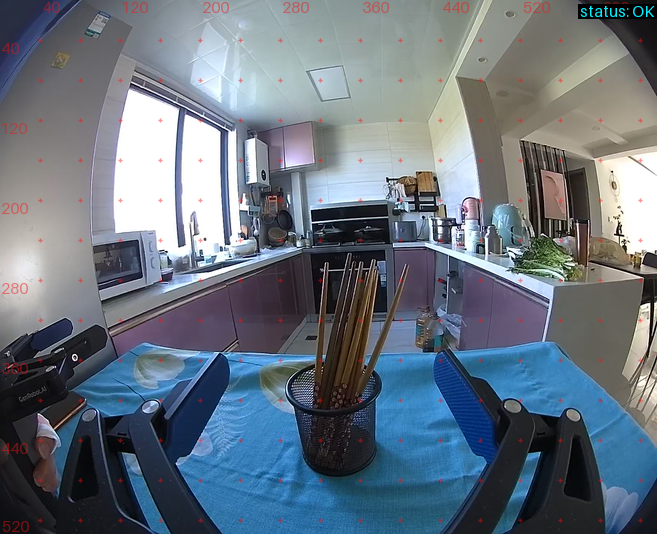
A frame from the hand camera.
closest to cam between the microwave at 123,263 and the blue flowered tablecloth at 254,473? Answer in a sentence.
Looking at the microwave at 123,263 and the blue flowered tablecloth at 254,473, the camera sits closer to the blue flowered tablecloth.

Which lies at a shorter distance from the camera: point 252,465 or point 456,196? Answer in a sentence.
When point 252,465 and point 456,196 are compared by distance to the camera, the closer is point 252,465.

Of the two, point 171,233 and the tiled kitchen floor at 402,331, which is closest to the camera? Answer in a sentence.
For point 171,233 versus the tiled kitchen floor at 402,331, closer to the camera is point 171,233.

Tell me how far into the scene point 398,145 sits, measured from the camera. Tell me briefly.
The range from the camera to point 398,145 is 262 cm.

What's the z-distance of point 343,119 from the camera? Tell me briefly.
The camera is separated from point 343,119 by 250 cm.

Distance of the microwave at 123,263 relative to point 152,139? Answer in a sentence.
Between point 152,139 and the microwave at 123,263, the distance is 118 cm.

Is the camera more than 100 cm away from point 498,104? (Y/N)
Y

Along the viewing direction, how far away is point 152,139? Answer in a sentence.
The distance between the camera and point 152,139 comes out to 125 cm.

